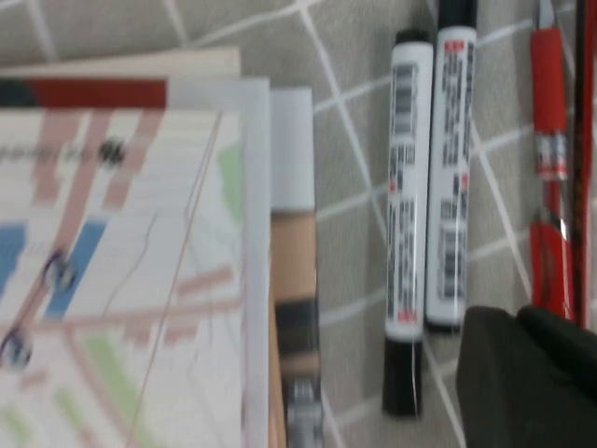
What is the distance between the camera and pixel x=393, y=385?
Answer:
22.1 centimetres
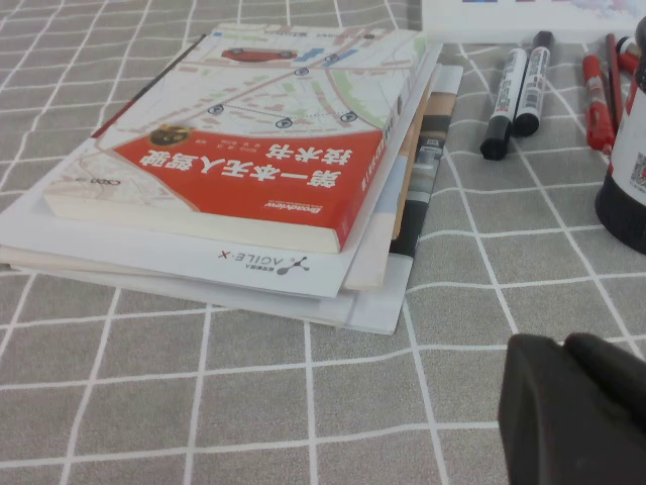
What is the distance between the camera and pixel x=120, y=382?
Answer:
27.9 centimetres
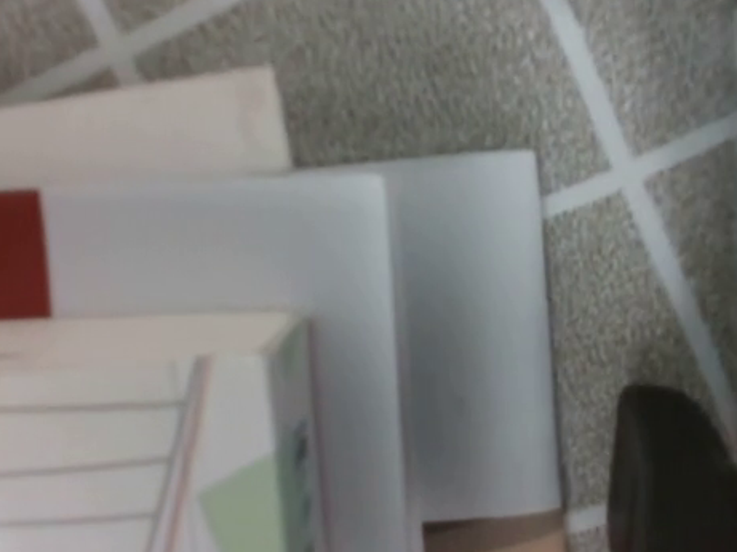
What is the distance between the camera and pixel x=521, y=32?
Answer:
11.5 centimetres
